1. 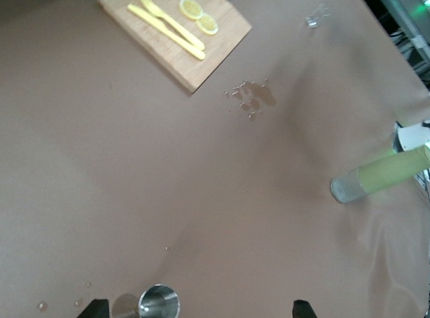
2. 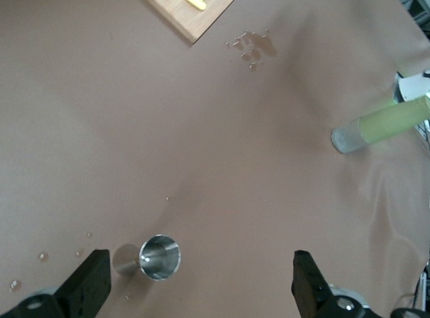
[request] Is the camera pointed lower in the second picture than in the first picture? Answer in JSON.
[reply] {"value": "yes"}
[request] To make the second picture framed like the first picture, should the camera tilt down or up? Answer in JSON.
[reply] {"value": "up"}
